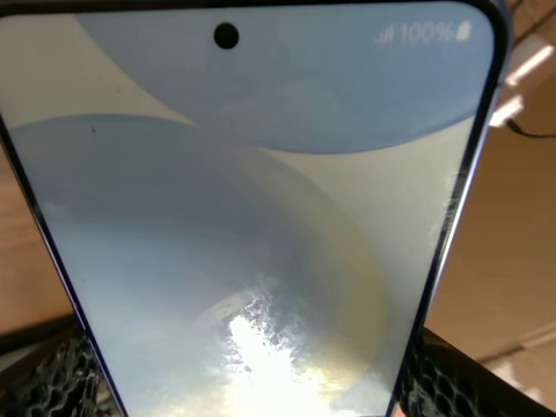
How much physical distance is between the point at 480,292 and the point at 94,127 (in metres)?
0.98

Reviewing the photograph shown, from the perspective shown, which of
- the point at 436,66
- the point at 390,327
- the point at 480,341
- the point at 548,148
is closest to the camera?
the point at 436,66

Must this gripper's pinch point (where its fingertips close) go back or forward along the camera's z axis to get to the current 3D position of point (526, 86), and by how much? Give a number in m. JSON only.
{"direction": "forward", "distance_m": 0.656}

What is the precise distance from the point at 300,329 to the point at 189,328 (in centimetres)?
2.3

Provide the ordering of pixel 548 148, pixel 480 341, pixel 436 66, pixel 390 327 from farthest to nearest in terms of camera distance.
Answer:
pixel 480 341, pixel 548 148, pixel 390 327, pixel 436 66

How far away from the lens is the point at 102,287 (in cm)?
7.0

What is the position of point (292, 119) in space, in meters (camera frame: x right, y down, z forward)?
(0.002, -0.013, 0.057)

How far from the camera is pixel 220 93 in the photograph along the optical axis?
0.177ft

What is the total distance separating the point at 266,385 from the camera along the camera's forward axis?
88mm

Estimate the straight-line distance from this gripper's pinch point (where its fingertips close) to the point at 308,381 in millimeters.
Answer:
16

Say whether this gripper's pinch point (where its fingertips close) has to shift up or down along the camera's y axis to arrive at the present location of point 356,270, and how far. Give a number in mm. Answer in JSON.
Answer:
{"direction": "up", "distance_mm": 22}

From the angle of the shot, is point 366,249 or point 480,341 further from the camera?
point 480,341

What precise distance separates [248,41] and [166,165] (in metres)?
0.02

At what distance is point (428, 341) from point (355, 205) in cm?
4.1

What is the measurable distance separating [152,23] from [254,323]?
2.25 inches

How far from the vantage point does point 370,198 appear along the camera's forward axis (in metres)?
0.07

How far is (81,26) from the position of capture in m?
0.05

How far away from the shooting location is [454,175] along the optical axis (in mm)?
63

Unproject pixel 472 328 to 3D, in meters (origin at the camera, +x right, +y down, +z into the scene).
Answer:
(0.452, 0.280, 0.898)

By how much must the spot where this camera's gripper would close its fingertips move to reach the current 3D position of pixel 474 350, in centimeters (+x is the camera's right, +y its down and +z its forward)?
(46.5, 29.8, 80.4)

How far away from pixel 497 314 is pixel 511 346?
7.5 cm

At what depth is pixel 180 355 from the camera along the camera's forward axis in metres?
0.08

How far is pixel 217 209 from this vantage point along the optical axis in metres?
0.06

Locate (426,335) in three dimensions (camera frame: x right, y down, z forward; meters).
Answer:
(0.034, 0.029, 0.087)

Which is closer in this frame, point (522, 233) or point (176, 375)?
point (176, 375)

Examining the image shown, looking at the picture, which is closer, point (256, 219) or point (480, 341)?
point (256, 219)

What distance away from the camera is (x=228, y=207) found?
0.207 feet
